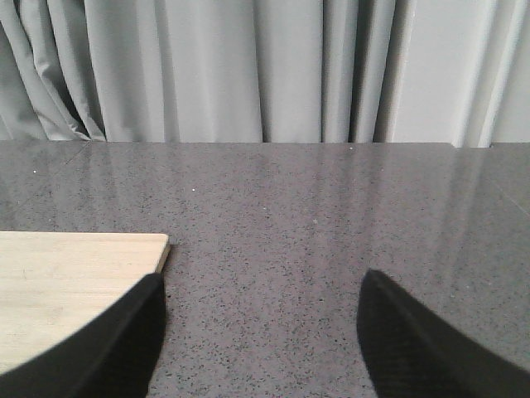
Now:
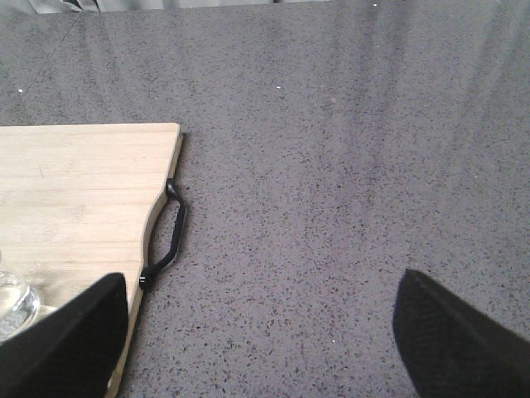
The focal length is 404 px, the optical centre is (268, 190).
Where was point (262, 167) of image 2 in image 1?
[245, 279]
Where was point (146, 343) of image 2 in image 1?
out of view
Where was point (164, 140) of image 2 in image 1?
[151, 249]
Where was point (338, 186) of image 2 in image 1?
[319, 299]
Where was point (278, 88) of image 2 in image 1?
[264, 209]
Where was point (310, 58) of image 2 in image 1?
[294, 186]
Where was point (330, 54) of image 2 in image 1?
[312, 184]
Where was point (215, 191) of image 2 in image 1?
[197, 300]
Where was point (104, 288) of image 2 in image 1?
on the gripper
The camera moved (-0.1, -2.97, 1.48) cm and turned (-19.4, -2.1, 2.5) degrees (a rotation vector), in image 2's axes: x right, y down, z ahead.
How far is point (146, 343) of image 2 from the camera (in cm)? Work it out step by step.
In image 1: out of view, so can't triangulate
Depth ≈ 29.5 cm
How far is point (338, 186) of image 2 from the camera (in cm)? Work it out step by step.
In image 1: (319, 299)
Lens distortion: small
Corrected for the turn = (319, 299) rotated by (19.4, 2.1, -2.5) degrees = (334, 157)
Parallax in y = 157 − 186 = -29 px
Pixels from centre = 157 − 190 = -33 px
Depth = (focal length × move down − pixels from centre × move ahead) / parallax = (404 × (-2.97) − (-33) × 1.48) / (-29) = (-1199.88 − (-48.84)) / (-29) = -1151.04 / (-29) = 39.7 cm
